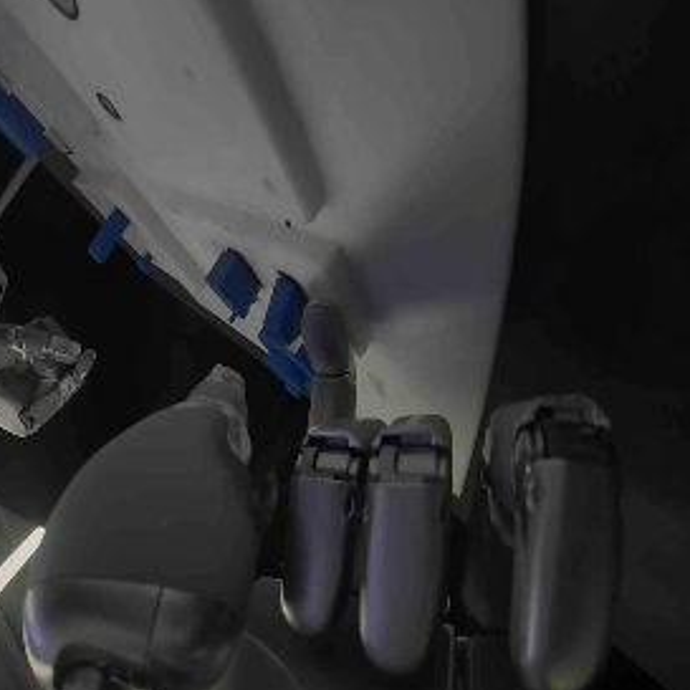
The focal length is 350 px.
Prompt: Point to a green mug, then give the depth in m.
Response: green mug not visible

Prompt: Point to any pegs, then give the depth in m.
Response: 279,307, 0.142 metres

